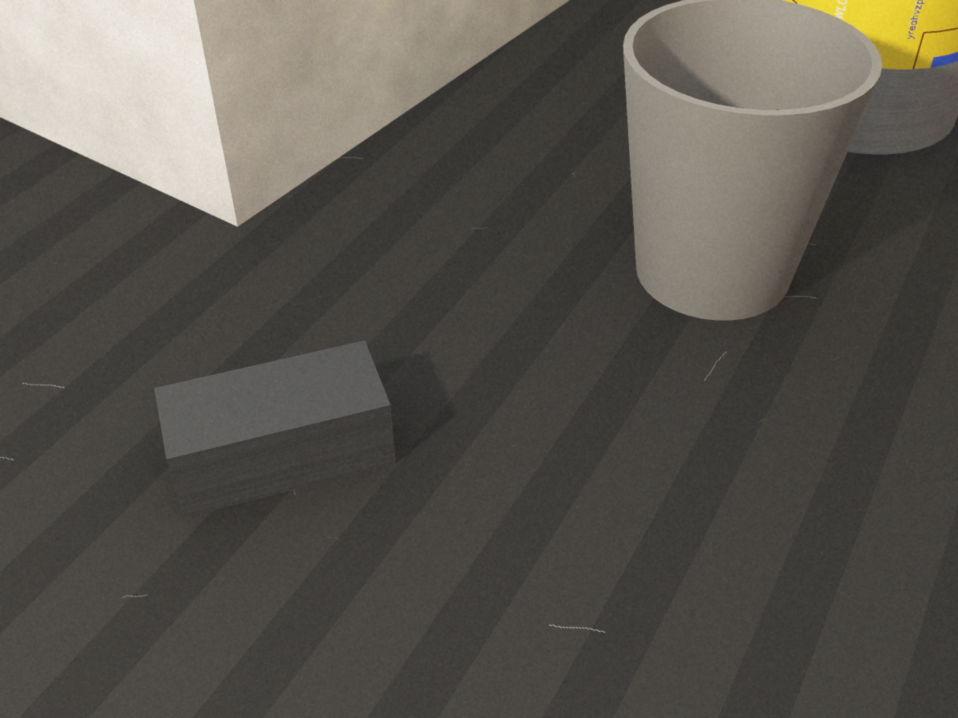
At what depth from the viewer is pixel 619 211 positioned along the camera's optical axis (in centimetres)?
43.8

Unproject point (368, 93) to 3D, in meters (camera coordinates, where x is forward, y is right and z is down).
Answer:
(0.469, -0.048, -0.115)

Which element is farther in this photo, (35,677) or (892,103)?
(892,103)

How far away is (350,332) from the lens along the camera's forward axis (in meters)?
0.385

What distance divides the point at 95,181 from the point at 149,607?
0.734 ft

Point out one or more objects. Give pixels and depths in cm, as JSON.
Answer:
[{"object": "block", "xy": [275, 427], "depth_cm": 31.5}]

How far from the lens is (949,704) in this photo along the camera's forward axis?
27.7 cm

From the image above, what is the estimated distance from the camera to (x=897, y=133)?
46.1 centimetres

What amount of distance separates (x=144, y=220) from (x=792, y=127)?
0.834 ft

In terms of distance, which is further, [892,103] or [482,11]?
[482,11]

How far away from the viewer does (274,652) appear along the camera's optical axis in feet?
0.950

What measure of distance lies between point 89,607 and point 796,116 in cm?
24.6

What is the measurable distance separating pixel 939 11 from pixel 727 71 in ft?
0.335

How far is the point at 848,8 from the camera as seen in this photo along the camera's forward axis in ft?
1.416

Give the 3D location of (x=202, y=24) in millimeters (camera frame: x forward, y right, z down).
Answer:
(376, -96, -116)

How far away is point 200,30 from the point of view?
1.236 feet

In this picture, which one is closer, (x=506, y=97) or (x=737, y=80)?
(x=737, y=80)

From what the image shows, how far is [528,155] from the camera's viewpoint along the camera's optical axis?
46.9 centimetres
